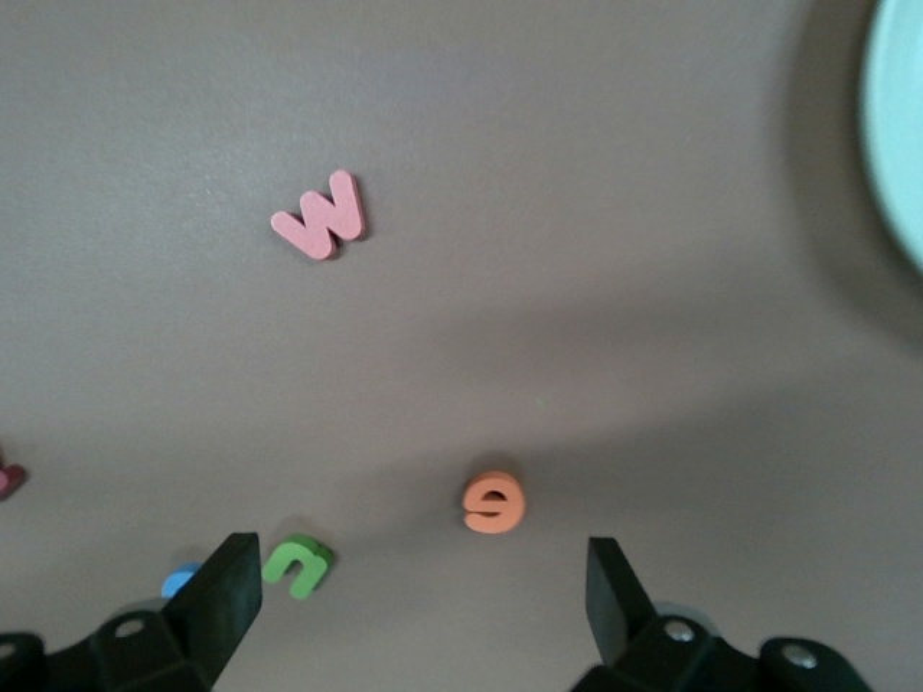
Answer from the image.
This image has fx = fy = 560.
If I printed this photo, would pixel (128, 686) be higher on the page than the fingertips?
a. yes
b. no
b
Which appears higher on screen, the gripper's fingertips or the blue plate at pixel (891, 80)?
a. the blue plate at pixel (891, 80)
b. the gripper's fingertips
a
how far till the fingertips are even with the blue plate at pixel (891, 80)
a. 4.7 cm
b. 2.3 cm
a
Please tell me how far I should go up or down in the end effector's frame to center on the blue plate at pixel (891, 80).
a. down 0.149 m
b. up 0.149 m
b
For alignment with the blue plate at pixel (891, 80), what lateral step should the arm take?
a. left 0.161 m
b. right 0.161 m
b
